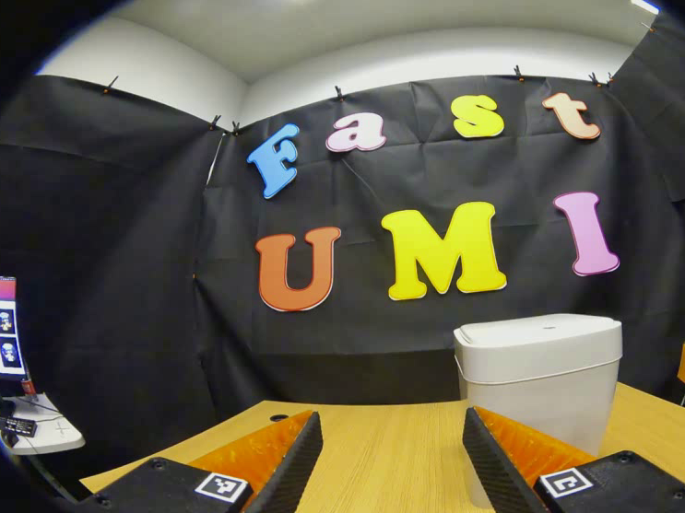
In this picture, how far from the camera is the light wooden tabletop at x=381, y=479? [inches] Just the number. 12.4
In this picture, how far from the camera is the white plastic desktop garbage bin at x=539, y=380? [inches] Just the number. 7.9
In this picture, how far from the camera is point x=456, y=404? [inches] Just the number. 22.6
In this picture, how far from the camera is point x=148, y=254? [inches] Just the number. 32.4
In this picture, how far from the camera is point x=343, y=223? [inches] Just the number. 33.3
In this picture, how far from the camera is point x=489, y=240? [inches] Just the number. 27.3
